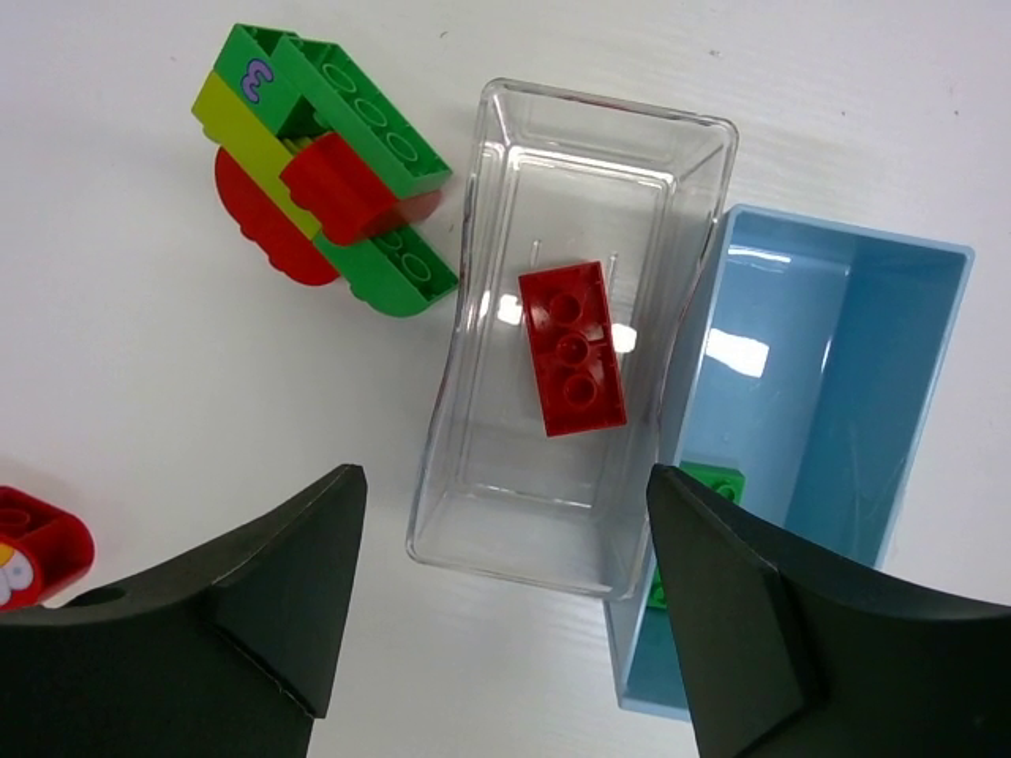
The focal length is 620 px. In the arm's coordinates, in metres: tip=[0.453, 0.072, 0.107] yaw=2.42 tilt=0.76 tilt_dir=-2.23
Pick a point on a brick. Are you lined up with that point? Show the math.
Brick: pixel (571, 346)
Spot straight below the gripper: (525, 408)
Gap right in the picture ~ 0.019 m
Gap up in the picture ~ 0.027 m
Picture right, in the arm's axes = (cos(yaw), sin(yaw)) = (cos(2.42), sin(2.42)) = (-0.751, 0.661)
Picture up, in the arm's axes = (-sin(yaw), cos(yaw)) = (-0.661, -0.751)
Move = gap right * picture right + gap up * picture up = 0.019 * (-0.751, 0.661) + 0.027 * (-0.661, -0.751) = (-0.032, -0.008) m
New position = tip + move = (0.453, 0.072) + (-0.032, -0.008) = (0.421, 0.064) m
Length of the move = sqrt((-0.032)**2 + (-0.008)**2) = 0.033 m
Lined up (within 0.02 m)? 0.033 >= 0.02, so no
